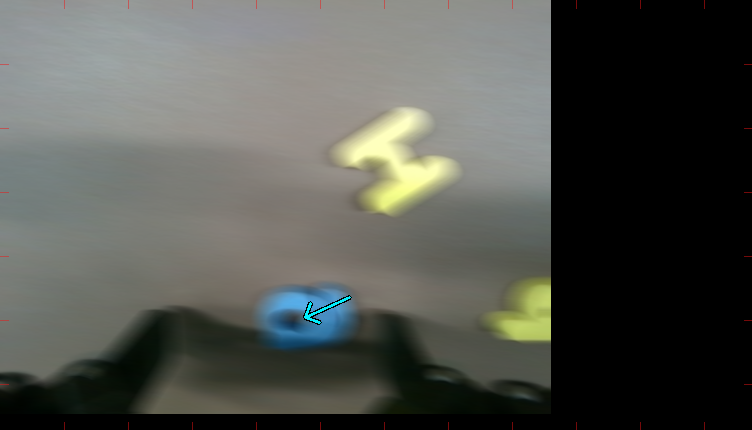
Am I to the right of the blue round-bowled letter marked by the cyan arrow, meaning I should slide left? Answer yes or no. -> no
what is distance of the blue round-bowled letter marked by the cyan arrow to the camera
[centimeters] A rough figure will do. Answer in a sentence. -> By my estimate, the blue round-bowled letter marked by the cyan arrow is 15 centimetres from the camera.
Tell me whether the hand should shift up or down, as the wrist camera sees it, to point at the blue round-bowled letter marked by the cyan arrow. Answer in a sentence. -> Seen from the hand camera, aiming at the blue round-bowled letter marked by the cyan arrow calls for a shift up.
